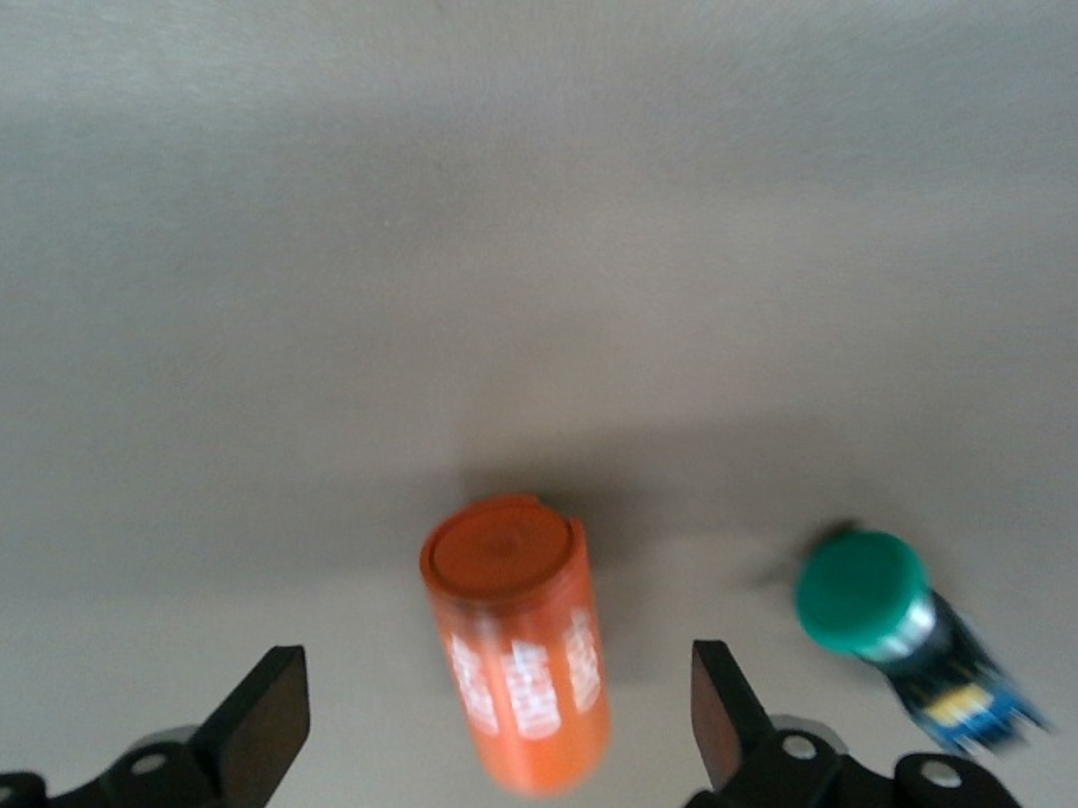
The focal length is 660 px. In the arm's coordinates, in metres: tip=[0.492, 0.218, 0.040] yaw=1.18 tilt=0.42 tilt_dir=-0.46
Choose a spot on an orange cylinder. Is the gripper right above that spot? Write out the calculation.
Orange cylinder: pixel (519, 648)
Where the gripper would land: (504, 650)
Gap right in the image ≈ 0.004 m
Gap up in the image ≈ 0.000 m
Image right, in the arm's axes = (cos(yaw), sin(yaw)) = (cos(1.18), sin(1.18)) = (0.381, 0.925)
Image up, in the arm's axes = (-sin(yaw), cos(yaw)) = (-0.925, 0.381)
Move = gap right × image right + gap up × image up = 0.004 × (0.381, 0.925) + 0.000 × (-0.925, 0.381) = (0.002, 0.004) m
Target = tip + move = (0.492, 0.218) + (0.002, 0.004) = (0.494, 0.222) m
Distance to move = √(0.002² + 0.004²) = 0.004 m
Lined up (within 0.02 m)? 0.004 < 0.02, so yes
